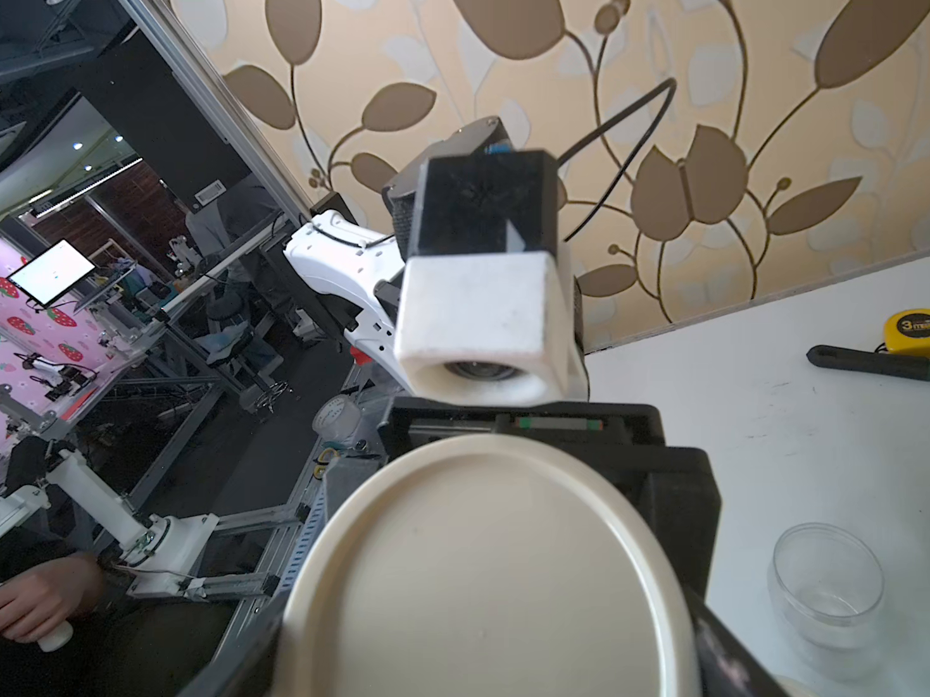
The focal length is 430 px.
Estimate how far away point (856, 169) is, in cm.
56.1
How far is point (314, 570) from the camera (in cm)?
9.5
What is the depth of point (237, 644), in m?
0.075
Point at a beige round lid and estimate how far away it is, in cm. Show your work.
Position in the image: (528, 639)
Opposite edges: (291, 596), (682, 596)
Size in pixels = 682 - 291 = 391 px
True size: about 8.1 cm
Depth = focal length * true size / size in pixels = 430 * 8.1 / 391 = 8.9 cm
